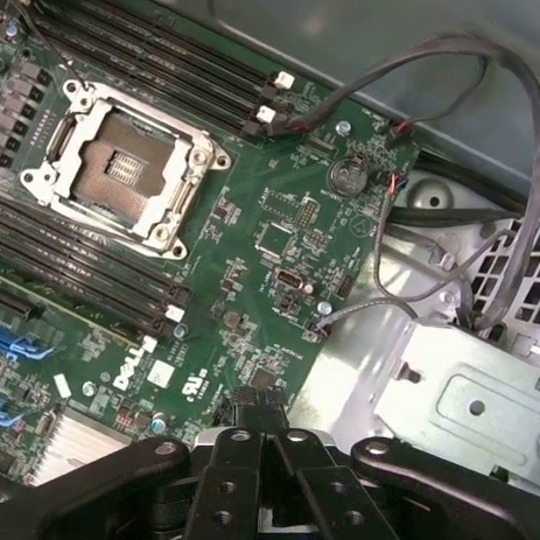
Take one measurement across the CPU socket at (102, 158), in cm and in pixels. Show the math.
Physical size ≈ 8.5 cm
Edges: (53, 135), (192, 202)
Apparent size = sqrt((192 - 53)^2 + (202 - 135)^2) = 154 px
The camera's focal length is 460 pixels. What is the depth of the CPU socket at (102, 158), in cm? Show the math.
Distance = focal length * physical size / apparent size = 460 * 8.5 / 154 = 25.4 cm
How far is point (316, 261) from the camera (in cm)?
25.9
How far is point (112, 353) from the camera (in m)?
0.261
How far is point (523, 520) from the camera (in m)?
0.077
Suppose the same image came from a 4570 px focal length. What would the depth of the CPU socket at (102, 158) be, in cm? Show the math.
Distance = focal length * physical size / apparent size = 4570 * 8.5 / 154 = 252.2 cm
